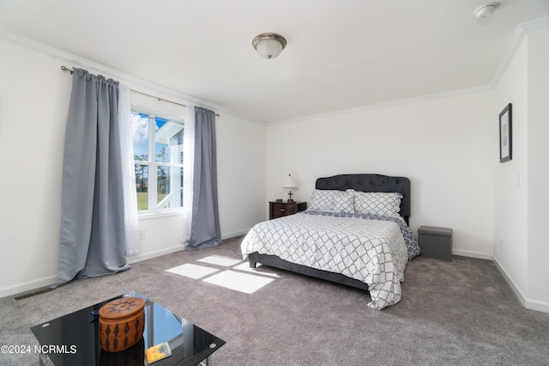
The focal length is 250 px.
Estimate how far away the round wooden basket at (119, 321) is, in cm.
114.9
